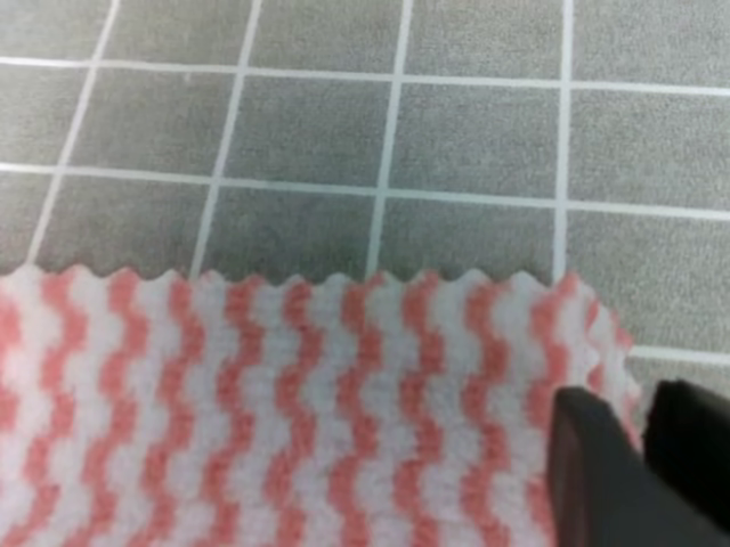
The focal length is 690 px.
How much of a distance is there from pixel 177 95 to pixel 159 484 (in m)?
0.12

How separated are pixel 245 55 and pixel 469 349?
4.66 inches

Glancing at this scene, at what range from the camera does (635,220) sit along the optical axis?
0.18m

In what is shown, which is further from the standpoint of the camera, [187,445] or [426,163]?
[426,163]

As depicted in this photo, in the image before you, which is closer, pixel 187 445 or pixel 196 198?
pixel 187 445

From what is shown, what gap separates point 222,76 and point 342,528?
13.9 cm

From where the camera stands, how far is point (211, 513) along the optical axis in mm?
157

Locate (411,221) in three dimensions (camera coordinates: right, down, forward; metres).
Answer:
(0.016, -0.020, 0.187)

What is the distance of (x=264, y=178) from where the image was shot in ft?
0.65

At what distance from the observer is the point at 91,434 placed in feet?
0.55

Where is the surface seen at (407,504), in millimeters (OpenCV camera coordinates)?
(12, 46, 153)

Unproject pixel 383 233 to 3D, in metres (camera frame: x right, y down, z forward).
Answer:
(0.008, -0.016, 0.186)

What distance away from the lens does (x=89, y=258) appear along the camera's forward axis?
0.629 ft

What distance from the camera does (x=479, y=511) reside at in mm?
151

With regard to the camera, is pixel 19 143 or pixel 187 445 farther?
pixel 19 143

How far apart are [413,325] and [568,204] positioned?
2.12 inches

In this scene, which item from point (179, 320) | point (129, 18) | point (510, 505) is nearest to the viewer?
point (510, 505)

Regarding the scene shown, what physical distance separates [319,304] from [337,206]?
3.0cm

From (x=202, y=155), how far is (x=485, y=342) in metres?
0.10

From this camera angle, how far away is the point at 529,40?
210mm

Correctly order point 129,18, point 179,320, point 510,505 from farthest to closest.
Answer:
point 129,18
point 179,320
point 510,505

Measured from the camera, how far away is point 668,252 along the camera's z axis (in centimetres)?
17.6

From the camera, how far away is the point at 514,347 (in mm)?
166
